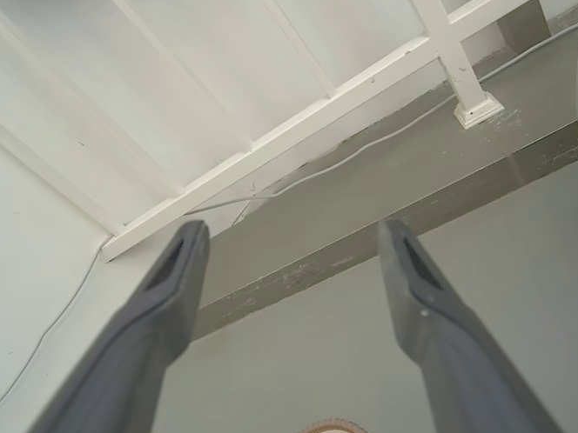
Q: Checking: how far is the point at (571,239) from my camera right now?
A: That's 60.4 centimeters.
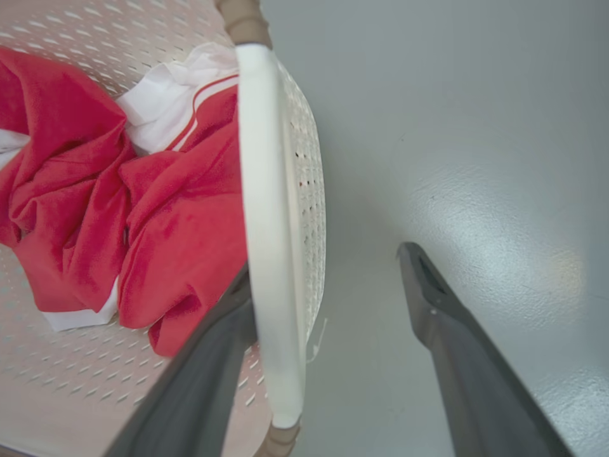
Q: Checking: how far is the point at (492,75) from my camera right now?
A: That's 17.8 centimeters.
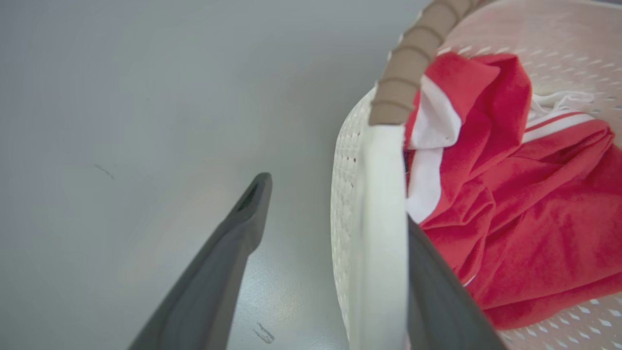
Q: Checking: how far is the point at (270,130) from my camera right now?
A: That's 20.1 centimeters.
